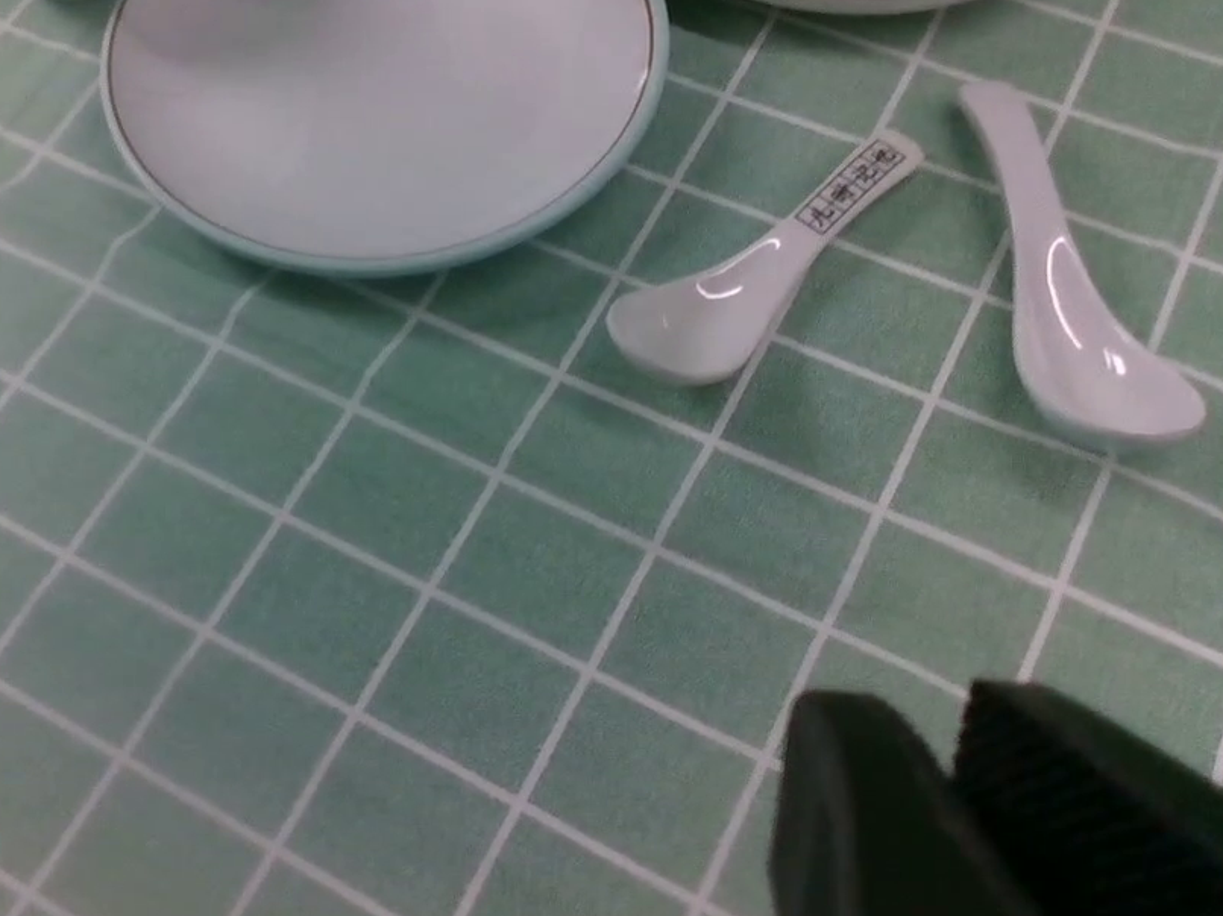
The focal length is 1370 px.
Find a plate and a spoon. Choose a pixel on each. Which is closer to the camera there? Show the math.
Plate: pixel (386, 64), depth ≈ 45.9 cm
Spoon: pixel (1114, 398), depth ≈ 37.1 cm
Depths: 37.1 < 45.9
Closer to the camera: spoon
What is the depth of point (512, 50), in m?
0.456
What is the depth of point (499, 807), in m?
0.345
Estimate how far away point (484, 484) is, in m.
0.389
